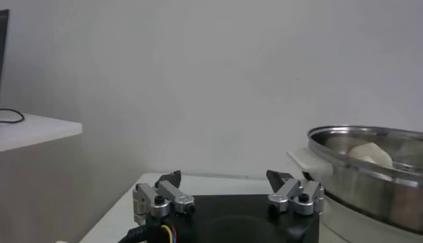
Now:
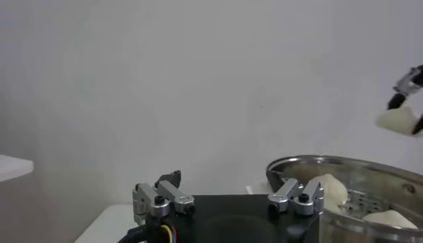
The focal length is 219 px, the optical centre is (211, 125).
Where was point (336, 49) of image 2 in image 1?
[385, 14]
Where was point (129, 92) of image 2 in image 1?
[164, 63]
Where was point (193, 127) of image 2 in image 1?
[227, 98]
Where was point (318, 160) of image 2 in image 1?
[362, 130]
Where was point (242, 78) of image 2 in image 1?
[278, 48]
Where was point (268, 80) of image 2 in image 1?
[306, 49]
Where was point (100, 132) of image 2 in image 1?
[135, 103]
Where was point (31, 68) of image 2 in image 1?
[71, 40]
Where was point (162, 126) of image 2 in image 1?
[195, 97]
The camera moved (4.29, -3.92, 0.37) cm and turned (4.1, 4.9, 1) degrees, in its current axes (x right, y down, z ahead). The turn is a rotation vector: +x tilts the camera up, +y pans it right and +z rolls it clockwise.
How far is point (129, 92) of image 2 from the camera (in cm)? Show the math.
Same point in image 1: (164, 63)
Lens distortion: small
Corrected for the turn = (164, 63) rotated by (-4.1, -4.9, -1) degrees = (144, 79)
Shift in x = 144 - 129 = 15 px
Pixels from centre = 144 - 211 = -67 px
Depth = (focal length * move right - pixels from centre * move ahead) / shift = (219 * 4.29 - (-67) * 0.37) / 15 = (939.51 - (-24.79)) / 15 = 964.3 / 15 = 64.3 cm
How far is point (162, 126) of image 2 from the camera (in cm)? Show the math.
Same point in image 1: (195, 97)
Lens distortion: small
Corrected for the turn = (195, 97) rotated by (-4.1, -4.9, -1) degrees = (176, 113)
Shift in x = 176 - 162 = 14 px
Pixels from centre = 176 - 211 = -35 px
Depth = (focal length * move right - pixels from centre * move ahead) / shift = (219 * 4.29 - (-35) * 0.37) / 14 = (939.51 - (-12.95)) / 14 = 952.46 / 14 = 68.0 cm
